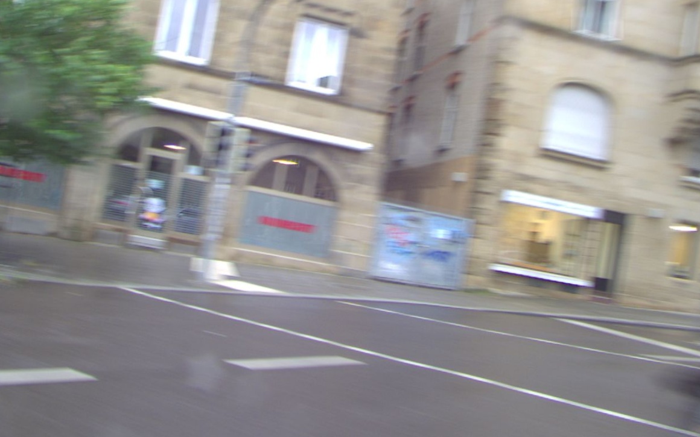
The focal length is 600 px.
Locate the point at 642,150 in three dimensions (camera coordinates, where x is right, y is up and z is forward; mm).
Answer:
(8631, 1929, 18410)

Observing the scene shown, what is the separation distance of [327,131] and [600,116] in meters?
8.33

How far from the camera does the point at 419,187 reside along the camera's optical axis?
71.1 ft

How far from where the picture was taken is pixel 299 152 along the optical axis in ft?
51.9

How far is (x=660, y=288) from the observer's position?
1861cm

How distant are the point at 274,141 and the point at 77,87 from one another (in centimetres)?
764

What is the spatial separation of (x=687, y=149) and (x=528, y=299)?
6.92 metres

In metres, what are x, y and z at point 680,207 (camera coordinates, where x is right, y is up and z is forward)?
(9.86, 0.32, 18.71)

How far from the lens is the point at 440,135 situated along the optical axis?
20.7 m

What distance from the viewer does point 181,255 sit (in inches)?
588

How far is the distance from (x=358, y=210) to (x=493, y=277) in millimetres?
4356

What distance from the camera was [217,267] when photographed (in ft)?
46.1

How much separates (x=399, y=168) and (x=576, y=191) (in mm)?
7921

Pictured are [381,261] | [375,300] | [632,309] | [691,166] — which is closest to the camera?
[375,300]

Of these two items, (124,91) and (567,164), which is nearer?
(124,91)

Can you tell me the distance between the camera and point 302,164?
18917mm

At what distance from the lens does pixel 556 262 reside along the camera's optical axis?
21.6 m

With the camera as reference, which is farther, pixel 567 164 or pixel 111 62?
pixel 567 164

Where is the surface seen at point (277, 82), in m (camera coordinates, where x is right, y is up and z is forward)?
(-1.92, 3.48, 15.67)

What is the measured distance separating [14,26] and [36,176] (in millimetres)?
7128

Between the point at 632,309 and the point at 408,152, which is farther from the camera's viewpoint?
the point at 408,152

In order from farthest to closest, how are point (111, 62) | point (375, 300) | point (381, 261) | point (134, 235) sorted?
1. point (381, 261)
2. point (134, 235)
3. point (375, 300)
4. point (111, 62)

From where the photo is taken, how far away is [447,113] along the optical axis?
20.7 m
